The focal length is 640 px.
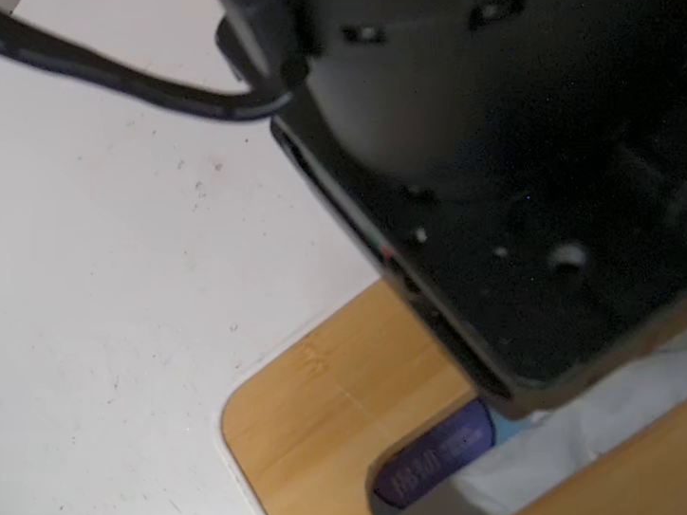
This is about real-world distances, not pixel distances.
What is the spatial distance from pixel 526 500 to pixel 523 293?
0.383ft

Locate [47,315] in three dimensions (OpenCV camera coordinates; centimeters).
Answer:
(-18.5, 3.1, 37.4)

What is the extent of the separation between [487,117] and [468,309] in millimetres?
26

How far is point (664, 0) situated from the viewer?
0.099 metres

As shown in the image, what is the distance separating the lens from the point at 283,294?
33.2 cm

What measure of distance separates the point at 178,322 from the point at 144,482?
84 millimetres

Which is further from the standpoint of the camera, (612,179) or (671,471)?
(671,471)

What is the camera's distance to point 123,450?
1.042 feet

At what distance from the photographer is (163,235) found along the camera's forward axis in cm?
37.3

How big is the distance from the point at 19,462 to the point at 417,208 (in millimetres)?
317

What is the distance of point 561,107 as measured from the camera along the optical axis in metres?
0.101

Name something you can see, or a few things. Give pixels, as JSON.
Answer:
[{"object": "tissue paper", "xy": [622, 415]}]

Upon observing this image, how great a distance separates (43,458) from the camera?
12.97 inches

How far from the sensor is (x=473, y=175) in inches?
4.30

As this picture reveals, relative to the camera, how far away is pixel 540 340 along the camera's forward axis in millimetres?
103

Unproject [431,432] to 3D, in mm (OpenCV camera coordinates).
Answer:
(23, 47, 191)

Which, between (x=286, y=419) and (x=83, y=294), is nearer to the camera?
(x=286, y=419)

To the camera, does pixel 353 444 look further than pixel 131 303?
No
